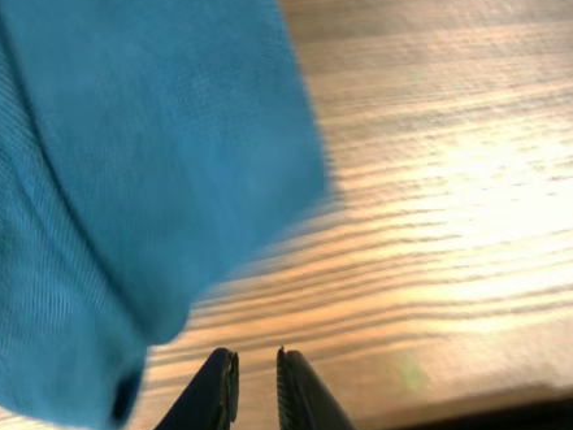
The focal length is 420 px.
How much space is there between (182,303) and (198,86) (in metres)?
0.110

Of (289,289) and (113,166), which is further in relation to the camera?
(289,289)

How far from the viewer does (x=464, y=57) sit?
0.182 meters

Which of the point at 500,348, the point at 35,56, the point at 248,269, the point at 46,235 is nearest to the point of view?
the point at 35,56

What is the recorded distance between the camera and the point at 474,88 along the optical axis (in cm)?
18.9

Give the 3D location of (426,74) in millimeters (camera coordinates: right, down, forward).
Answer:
(59, -60, 183)

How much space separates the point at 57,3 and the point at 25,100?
0.127 ft

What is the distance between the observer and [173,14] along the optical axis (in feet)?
0.505

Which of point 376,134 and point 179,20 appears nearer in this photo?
point 179,20

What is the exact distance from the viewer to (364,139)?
193 millimetres

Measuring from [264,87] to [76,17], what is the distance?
7.5 cm

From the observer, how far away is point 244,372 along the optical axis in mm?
255

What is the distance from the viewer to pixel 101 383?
0.207 m

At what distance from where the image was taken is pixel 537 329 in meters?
0.273

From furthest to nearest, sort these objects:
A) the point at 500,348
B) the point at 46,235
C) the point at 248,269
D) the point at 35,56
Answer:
the point at 500,348
the point at 248,269
the point at 46,235
the point at 35,56

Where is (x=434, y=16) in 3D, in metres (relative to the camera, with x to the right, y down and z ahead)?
(0.059, -0.079, 0.172)

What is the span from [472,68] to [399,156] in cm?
4.7

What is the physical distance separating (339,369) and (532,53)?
0.197 meters

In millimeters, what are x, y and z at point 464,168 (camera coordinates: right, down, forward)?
(85, -22, 208)

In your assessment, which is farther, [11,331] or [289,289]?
[289,289]

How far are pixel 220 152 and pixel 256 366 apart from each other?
0.461 feet

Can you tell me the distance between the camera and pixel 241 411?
27.2 cm

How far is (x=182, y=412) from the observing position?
6.2 centimetres
